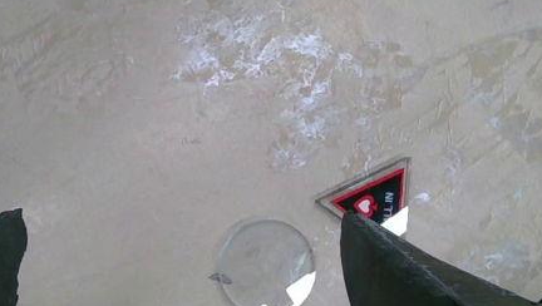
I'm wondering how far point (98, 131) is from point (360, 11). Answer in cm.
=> It comes to 19.7 cm.
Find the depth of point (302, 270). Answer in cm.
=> Depth: 36.4 cm.
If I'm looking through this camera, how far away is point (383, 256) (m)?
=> It's roughly 0.117 m from the lens.
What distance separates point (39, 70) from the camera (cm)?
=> Somewhere near 33.1 cm.
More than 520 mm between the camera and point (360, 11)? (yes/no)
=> No.
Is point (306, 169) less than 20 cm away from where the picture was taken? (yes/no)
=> No.
